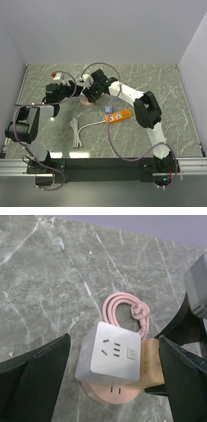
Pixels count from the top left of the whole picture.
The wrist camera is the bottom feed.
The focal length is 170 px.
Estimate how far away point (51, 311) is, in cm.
26.4
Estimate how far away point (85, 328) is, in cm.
28.1
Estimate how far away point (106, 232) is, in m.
0.426
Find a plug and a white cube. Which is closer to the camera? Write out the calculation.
Plug: at (139, 311), depth: about 33.5 cm
White cube: at (110, 353), depth: about 18.3 cm
Compare the depths: 18.3 < 33.5
Answer: white cube
